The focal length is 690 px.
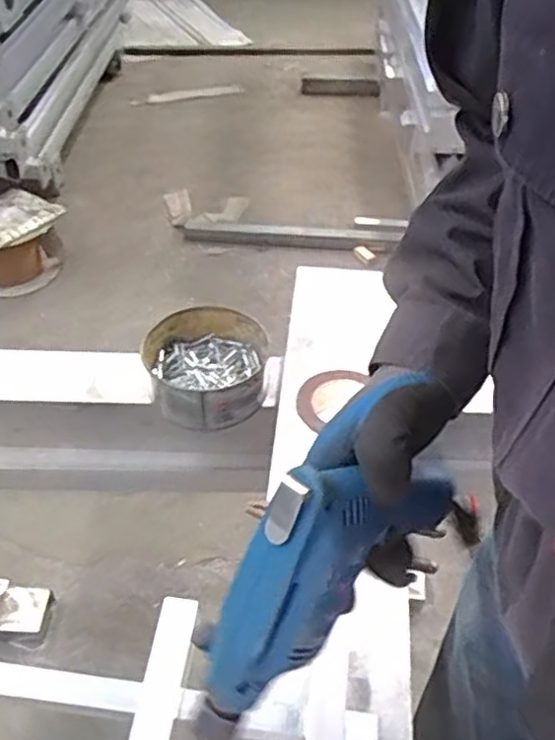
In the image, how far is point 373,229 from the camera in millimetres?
2314

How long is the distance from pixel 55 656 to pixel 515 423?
1198mm

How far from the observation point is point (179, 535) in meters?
1.481

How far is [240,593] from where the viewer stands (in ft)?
1.192

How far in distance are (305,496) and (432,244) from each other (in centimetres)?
19.1

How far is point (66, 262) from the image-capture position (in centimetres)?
220.0

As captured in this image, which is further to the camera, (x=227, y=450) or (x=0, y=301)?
(x=0, y=301)

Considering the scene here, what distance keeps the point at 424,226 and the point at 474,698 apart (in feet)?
1.344

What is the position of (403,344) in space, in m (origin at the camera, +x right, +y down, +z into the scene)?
(0.075, -0.014, 0.417)

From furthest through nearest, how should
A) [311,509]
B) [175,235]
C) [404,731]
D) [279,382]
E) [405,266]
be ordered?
[175,235] > [279,382] > [404,731] > [405,266] > [311,509]

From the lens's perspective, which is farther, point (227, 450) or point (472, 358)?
point (227, 450)

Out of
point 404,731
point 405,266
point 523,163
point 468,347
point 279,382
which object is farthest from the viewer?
point 279,382

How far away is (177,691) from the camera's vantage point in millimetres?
547

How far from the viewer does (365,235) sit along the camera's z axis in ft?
7.543

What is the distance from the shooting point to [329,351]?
91.2 centimetres

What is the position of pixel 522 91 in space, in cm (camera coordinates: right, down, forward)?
(8.3, -9.4, 24.3)

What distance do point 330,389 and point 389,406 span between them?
1.526 feet

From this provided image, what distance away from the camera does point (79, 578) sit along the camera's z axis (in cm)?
137.8

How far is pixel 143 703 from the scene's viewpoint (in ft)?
1.772

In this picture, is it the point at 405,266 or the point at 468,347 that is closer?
the point at 468,347

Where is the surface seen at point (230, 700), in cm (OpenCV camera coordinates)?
(-2.6, 18.4, 37.2)

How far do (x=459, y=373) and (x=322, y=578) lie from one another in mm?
145

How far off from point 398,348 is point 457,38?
0.176m
